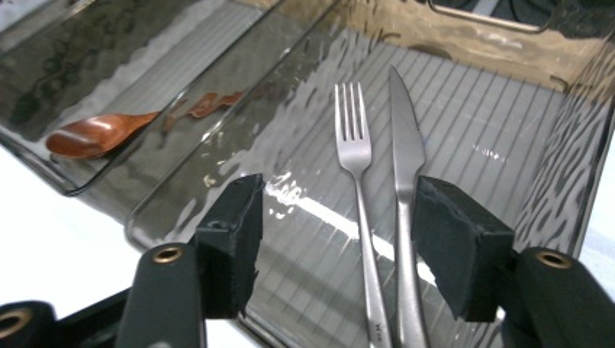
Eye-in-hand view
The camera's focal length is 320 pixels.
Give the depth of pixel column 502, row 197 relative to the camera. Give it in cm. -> About 19.4 centimetres
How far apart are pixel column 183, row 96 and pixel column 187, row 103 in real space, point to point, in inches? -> About 0.2 inches
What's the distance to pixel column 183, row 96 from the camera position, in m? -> About 0.171 metres
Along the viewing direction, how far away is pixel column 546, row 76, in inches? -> About 9.1 inches
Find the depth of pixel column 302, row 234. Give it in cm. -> About 20.2 centimetres
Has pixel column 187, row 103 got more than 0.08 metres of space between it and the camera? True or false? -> True
